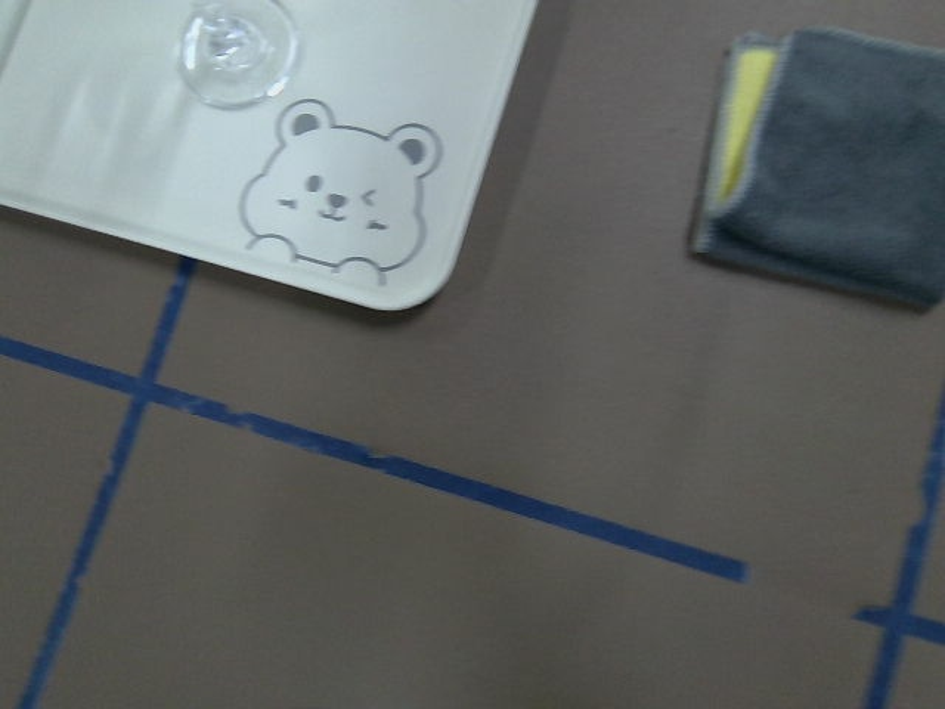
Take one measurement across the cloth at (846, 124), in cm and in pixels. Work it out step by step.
Real span ≈ 13.2 cm
Edges: (812, 283), (866, 37)
Span in the image = sqrt((866 - 812)^2 + (283 - 37)^2) = 252 px
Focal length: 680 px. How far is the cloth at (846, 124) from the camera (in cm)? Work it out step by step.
Depth = focal length * real span / span in the image = 680 * 13.2 / 252 = 35.6 cm
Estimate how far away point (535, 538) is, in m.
0.338
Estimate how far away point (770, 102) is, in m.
0.347
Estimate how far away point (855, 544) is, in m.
0.325
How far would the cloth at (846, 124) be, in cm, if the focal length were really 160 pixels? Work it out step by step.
Depth = focal length * real span / span in the image = 160 * 13.2 / 252 = 8.4 cm
